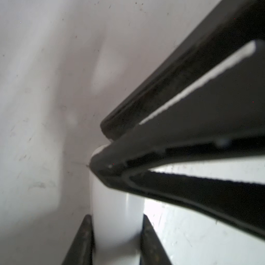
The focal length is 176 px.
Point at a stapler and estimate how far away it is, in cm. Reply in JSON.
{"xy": [115, 249], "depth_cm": 7.9}
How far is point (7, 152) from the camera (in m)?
0.10
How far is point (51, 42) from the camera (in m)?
0.11
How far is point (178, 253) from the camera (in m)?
0.11
